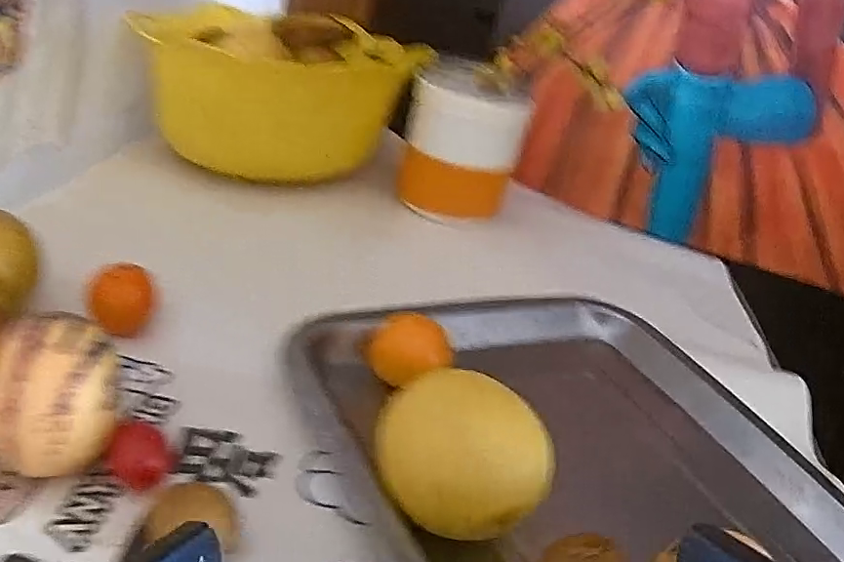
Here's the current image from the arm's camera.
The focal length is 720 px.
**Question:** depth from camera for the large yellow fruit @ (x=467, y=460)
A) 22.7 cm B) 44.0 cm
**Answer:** A) 22.7 cm

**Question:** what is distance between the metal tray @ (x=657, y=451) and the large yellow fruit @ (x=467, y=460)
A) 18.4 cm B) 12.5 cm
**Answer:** B) 12.5 cm

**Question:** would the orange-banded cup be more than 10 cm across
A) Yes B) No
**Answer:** B) No

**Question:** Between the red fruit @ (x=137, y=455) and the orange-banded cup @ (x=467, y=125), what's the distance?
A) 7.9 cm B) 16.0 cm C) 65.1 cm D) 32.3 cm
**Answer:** D) 32.3 cm

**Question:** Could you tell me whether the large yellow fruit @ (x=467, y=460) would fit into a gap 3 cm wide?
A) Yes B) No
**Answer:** B) No

